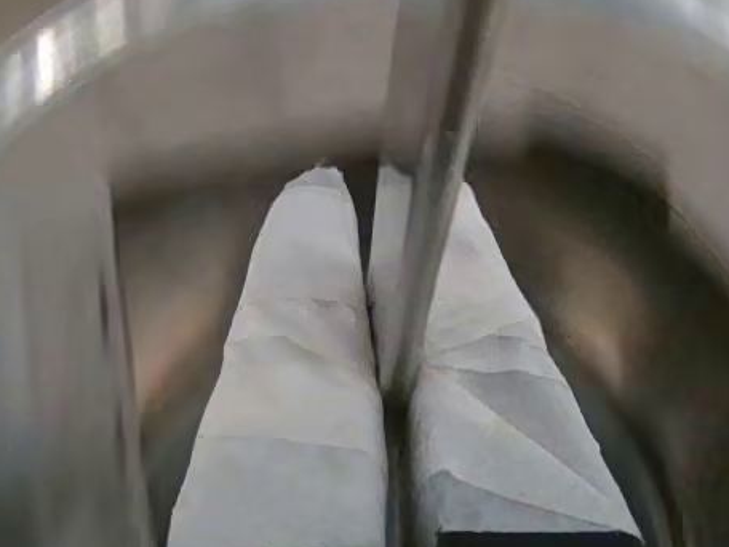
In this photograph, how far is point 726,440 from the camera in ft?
0.669

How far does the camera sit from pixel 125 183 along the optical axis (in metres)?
0.218

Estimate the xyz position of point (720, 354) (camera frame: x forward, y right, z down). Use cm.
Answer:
(20.8, 6.8, 1.6)

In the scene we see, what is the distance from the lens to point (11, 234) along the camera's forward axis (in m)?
0.196

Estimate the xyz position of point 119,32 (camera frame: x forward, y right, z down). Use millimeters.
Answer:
(224, -54, -53)

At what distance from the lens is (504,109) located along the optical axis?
223 millimetres

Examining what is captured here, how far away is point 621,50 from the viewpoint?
222 mm

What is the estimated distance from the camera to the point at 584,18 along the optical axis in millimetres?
224

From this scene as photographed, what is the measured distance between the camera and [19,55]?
8.61 inches

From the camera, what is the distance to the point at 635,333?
0.211m

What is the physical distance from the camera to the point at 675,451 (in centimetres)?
20.5

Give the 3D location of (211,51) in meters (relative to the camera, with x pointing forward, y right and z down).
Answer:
(0.226, -0.034, -0.049)
